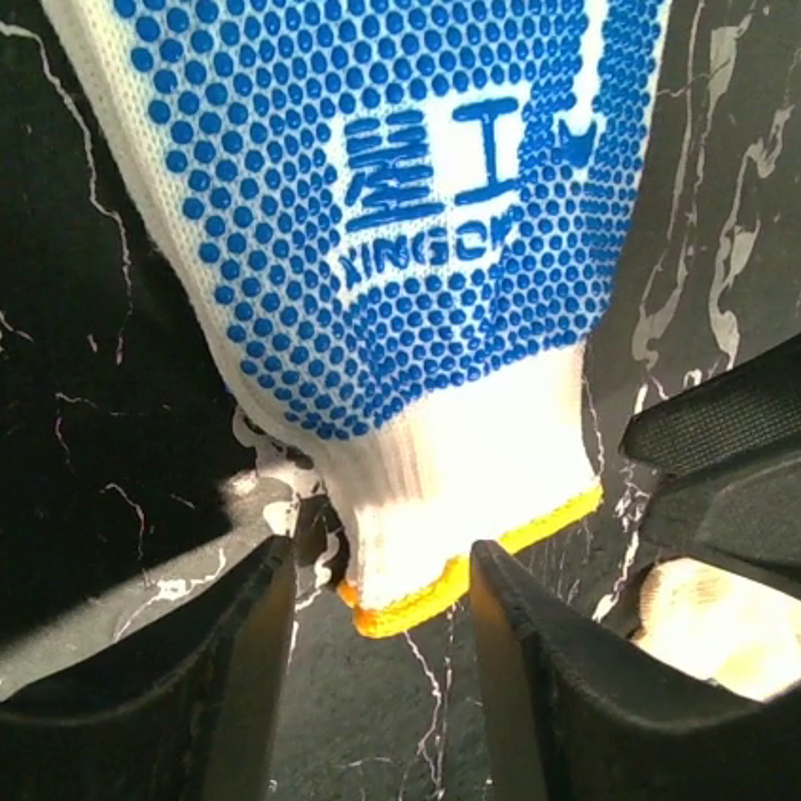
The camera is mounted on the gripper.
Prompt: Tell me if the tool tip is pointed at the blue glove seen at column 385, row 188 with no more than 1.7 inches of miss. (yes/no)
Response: no

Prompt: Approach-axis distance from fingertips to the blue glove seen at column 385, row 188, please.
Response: Around 4.0 centimeters to go.

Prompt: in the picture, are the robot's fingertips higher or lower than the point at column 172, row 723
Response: In the picture, the robot's fingertips appear higher than the point at column 172, row 723.

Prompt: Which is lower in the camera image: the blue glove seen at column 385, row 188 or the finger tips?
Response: The finger tips are lower in the camera image.

